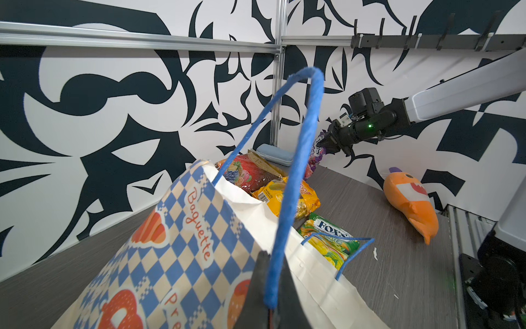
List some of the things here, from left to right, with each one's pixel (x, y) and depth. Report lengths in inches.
- red candy bag: [249, 172], 23.6 in
- yellow snack bag: [272, 194], 20.5 in
- blue case: [274, 154], 30.6 in
- green candy bag: [336, 250], 16.5 in
- orange plush toy: [404, 192], 21.2 in

